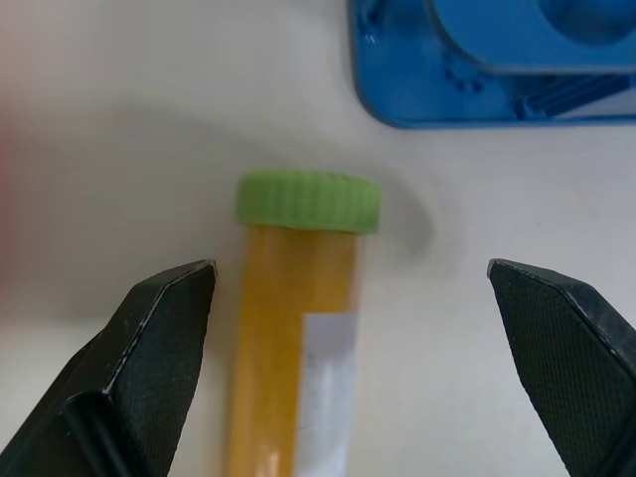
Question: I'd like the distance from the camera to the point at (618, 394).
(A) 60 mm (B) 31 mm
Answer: A

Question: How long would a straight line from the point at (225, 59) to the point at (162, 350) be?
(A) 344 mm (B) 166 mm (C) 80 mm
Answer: C

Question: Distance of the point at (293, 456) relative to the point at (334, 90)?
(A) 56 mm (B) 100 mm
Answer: B

